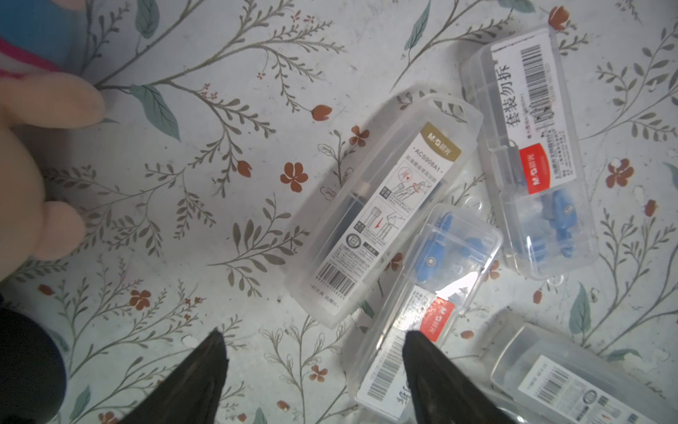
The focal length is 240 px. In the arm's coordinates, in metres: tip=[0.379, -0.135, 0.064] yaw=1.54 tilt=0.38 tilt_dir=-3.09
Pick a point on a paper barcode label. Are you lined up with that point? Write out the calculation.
Paper barcode label: pixel (552, 384)
Going straight down, the gripper lands at: (326, 286)
Error right in the picture ≈ 0.132 m
Error up in the picture ≈ -0.051 m
Picture right, in the arm's axes = (cos(yaw), sin(yaw)) = (cos(1.54), sin(1.54)) = (0.031, 1.000)
Picture up, in the arm's axes = (-sin(yaw), cos(yaw)) = (-1.000, 0.031)
Move = error right × picture right + error up × picture up = 0.132 × (0.031, 1.000) + (-0.051) × (-1.000, 0.031) = (0.055, 0.130) m
New position = tip + move = (0.379, -0.135) + (0.055, 0.130) = (0.434, -0.005) m
Distance to move = √(0.055² + 0.130²) = 0.141 m
Lined up (within 0.02 m)? 0.141 ≥ 0.02, so no
